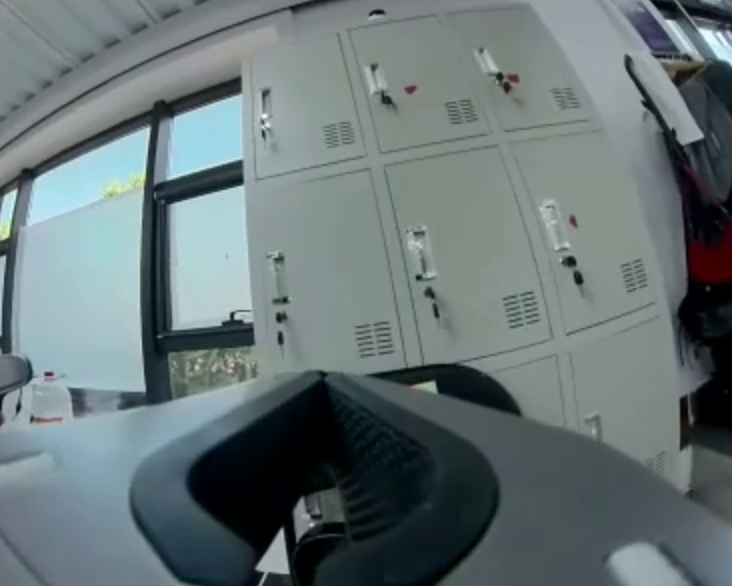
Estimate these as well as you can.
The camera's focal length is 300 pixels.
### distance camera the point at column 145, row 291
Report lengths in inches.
roughly 52.4 inches

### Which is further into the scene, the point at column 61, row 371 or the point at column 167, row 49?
the point at column 61, row 371

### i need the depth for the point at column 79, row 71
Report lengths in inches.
roughly 43.5 inches

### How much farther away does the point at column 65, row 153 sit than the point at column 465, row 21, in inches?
roughly 36.1 inches

